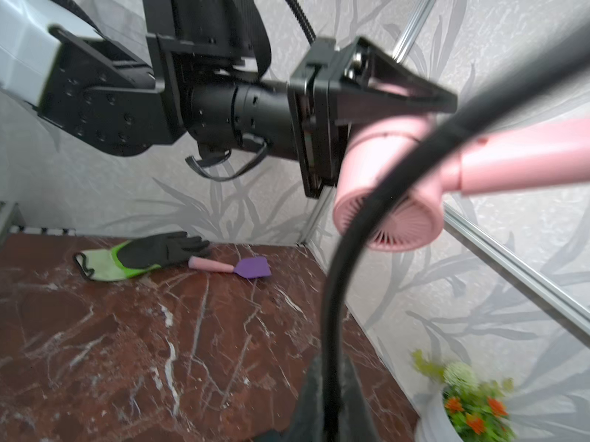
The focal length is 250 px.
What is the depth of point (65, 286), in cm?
42.8
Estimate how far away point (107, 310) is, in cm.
43.0
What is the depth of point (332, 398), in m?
0.072
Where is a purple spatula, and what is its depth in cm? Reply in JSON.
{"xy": [232, 267], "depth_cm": 62.9}
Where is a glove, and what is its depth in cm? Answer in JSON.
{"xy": [136, 256], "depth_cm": 51.6}
